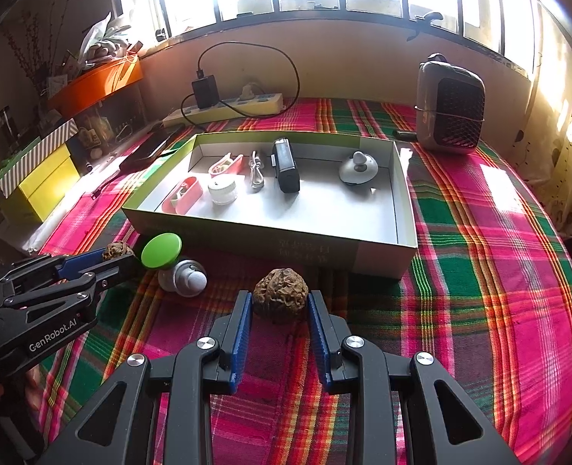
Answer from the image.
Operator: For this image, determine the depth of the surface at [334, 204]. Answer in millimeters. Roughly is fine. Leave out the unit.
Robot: 207
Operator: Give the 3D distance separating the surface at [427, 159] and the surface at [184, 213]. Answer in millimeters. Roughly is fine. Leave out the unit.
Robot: 304
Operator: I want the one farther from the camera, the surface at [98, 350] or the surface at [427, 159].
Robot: surface at [427, 159]
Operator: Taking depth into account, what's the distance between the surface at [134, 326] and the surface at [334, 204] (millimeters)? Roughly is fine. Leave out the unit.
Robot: 195
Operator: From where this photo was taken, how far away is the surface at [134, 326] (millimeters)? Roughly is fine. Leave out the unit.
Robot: 138
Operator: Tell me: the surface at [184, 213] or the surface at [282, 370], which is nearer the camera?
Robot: surface at [282, 370]
